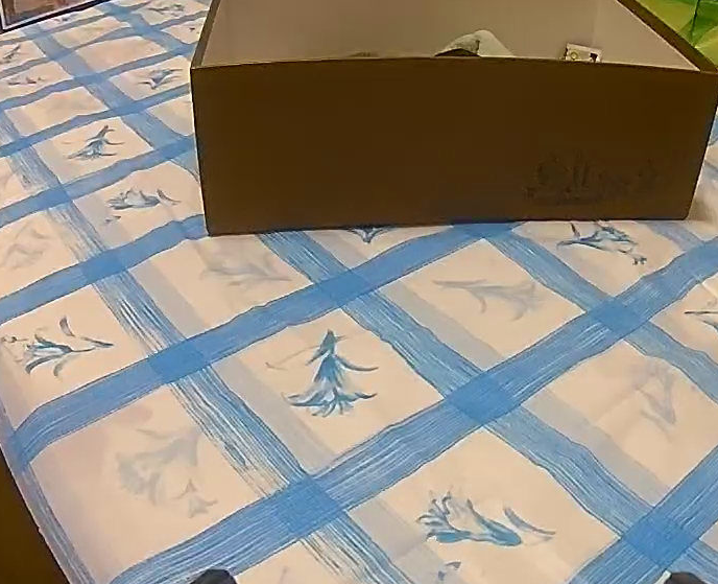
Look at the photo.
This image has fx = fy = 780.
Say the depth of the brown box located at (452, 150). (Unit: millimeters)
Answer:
484 millimeters.
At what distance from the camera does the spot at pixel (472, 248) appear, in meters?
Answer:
0.496 meters.
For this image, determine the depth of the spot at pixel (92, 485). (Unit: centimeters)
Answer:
34.3 centimeters.
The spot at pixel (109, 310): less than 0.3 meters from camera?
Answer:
Nope.
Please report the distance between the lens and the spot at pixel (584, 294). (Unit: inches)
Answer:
18.0 inches.
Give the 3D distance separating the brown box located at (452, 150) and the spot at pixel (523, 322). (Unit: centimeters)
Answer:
12.2 centimeters.
